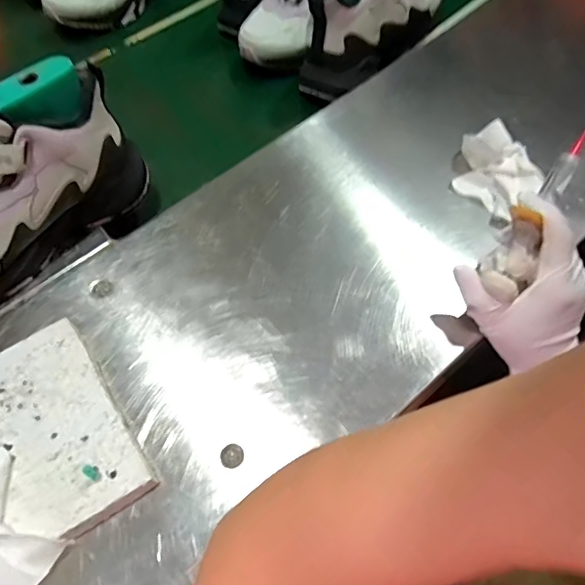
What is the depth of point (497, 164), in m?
0.454
